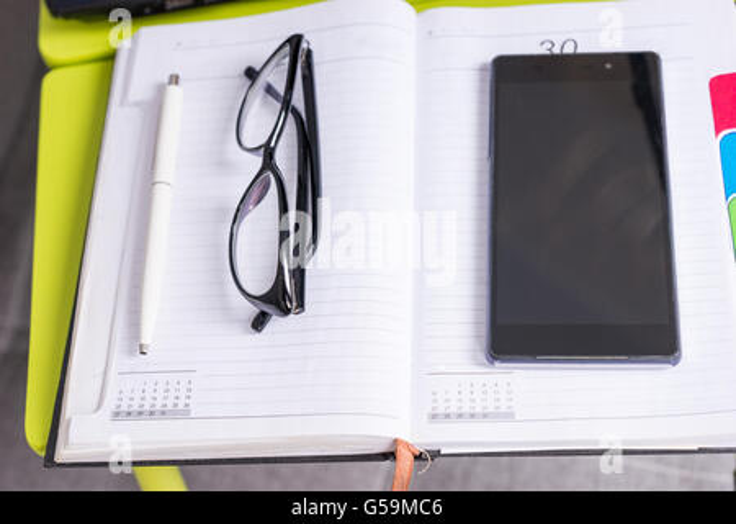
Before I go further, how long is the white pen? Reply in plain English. Around 13.1 cm long.
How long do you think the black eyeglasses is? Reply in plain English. I make the black eyeglasses about 13.7 cm.
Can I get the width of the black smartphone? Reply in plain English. 8.1 cm, roughly.
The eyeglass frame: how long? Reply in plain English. 13.7 cm.
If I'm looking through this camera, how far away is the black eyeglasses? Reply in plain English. Its depth is about 52.8 cm.
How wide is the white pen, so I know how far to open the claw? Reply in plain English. Approximately 0.9 cm.
